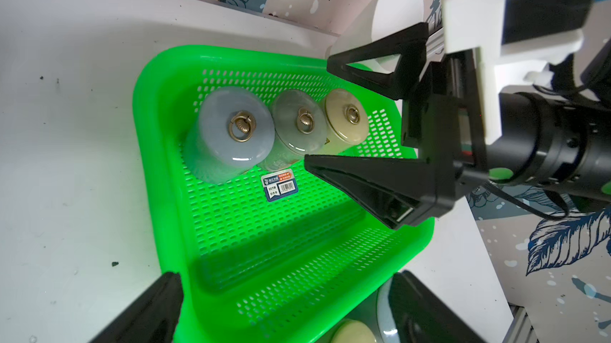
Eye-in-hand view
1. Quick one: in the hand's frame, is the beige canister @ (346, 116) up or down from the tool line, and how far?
2.4 centimeters down
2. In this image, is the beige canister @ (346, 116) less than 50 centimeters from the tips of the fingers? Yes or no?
yes
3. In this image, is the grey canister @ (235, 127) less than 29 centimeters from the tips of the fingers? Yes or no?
yes
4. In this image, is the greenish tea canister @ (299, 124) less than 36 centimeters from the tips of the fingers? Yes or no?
yes
